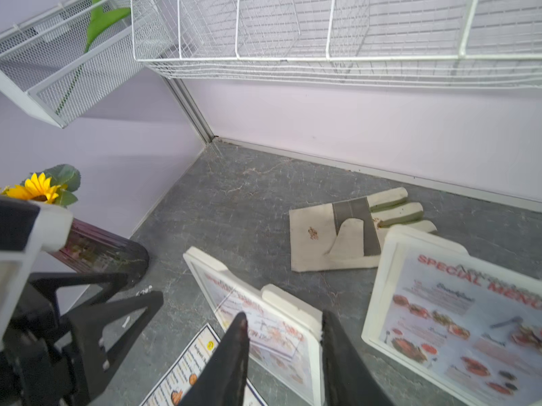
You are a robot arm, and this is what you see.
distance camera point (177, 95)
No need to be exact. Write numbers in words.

sixty-six centimetres

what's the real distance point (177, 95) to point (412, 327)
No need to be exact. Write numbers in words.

seventy-two centimetres

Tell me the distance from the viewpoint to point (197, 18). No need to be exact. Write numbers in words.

forty-five centimetres

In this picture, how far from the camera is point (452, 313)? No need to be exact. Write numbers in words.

twenty centimetres

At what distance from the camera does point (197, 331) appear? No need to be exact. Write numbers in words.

forty-two centimetres

